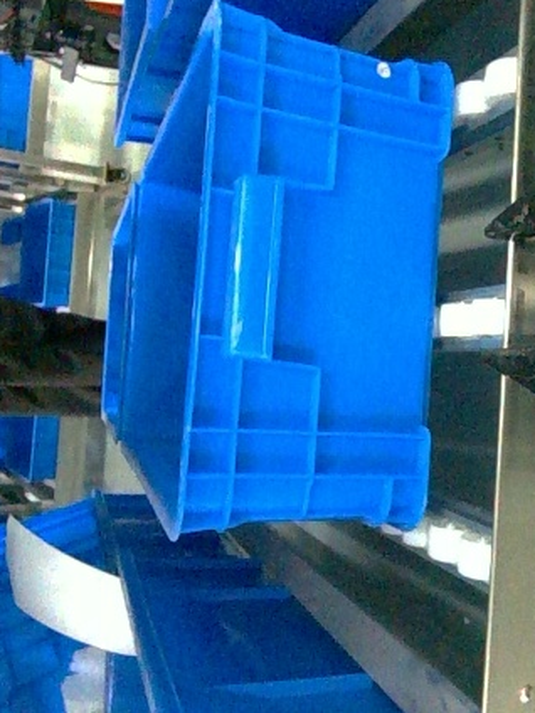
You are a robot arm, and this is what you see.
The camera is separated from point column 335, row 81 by 41.0 centimeters.
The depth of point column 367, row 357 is 42.7 centimeters.
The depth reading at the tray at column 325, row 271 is 41.6 centimeters.
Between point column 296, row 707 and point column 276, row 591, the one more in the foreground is point column 296, row 707.
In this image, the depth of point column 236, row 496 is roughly 39.9 centimeters.
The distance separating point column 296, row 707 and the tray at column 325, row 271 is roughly 27.4 centimeters.
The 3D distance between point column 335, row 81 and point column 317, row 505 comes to 26.0 centimeters.
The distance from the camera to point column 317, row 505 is 42.0 centimeters.
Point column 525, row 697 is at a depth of 34.8 centimeters.
